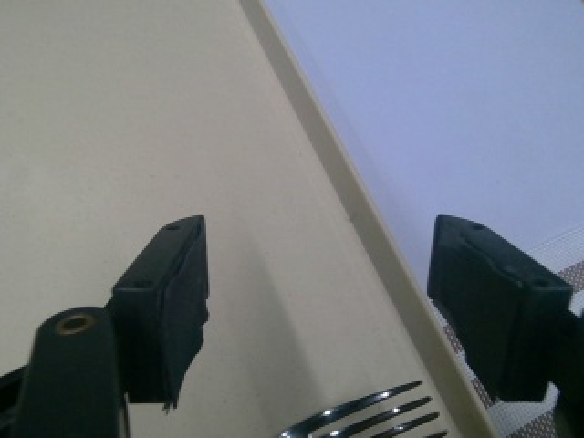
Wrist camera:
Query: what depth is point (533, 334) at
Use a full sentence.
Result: In this image, the depth of point (533, 334) is roughly 7.1 cm.
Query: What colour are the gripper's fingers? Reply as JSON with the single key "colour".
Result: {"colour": "black"}
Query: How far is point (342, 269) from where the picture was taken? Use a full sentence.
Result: Point (342, 269) has a depth from the camera of 16.9 cm.
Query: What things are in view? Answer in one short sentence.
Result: Two dark gripper fingers, part of a fork, a beige surface with a raised edge, a pale bluish-white surface and some patterned material are in view.
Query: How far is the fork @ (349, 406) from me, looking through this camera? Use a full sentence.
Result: The distance from the camera to the fork @ (349, 406) is 14.7 cm.
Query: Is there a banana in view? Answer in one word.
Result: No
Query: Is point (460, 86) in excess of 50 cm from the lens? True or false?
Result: false
